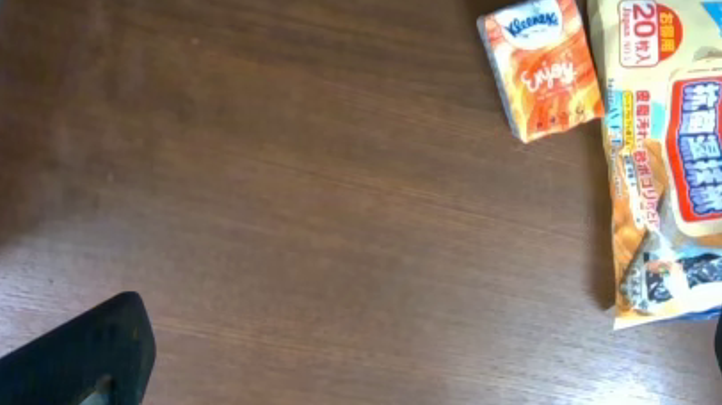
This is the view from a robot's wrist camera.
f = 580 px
To drag the bag @ (699, 22) away from the centre of the photo, which way should it be pulled, right or left?
A: left
B: right
=> B
Assuming grippers parked at each side edge of the image and the closer one picks things up, will the right gripper pick up the bag @ (699, 22)?
A: yes
B: no
=> A
If this photo were flipped top-to-bottom, on which side would the orange pack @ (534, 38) appear, left or right?
A: left
B: right
=> B
